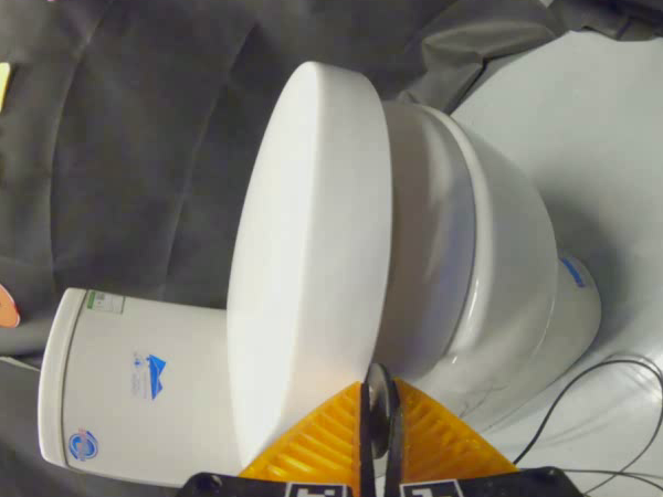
In this image, is the spot at (x=151, y=183) over 70 in away from the camera?
Answer: no
Give the depth of the spot at (x=234, y=230) relative to the camera.
Answer: From where the picture was taken, the spot at (x=234, y=230) is about 44.4 in away.
For this image, determine the depth of the spot at (x=222, y=391).
Answer: In this image, the depth of the spot at (x=222, y=391) is roughly 19.4 in.
